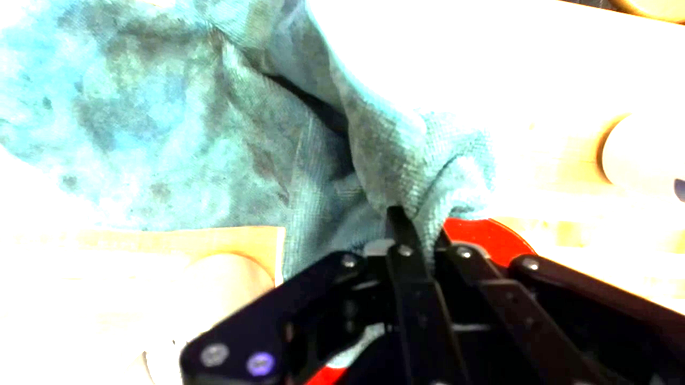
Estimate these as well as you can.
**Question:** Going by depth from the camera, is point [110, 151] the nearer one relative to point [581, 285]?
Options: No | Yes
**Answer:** No

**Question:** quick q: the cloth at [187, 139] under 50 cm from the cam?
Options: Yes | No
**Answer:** Yes

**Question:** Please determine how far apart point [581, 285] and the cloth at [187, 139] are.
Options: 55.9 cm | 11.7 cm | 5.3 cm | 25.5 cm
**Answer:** 25.5 cm

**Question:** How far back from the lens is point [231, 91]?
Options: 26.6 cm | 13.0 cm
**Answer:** 26.6 cm

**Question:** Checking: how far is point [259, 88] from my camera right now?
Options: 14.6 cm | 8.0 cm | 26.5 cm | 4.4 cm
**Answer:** 26.5 cm

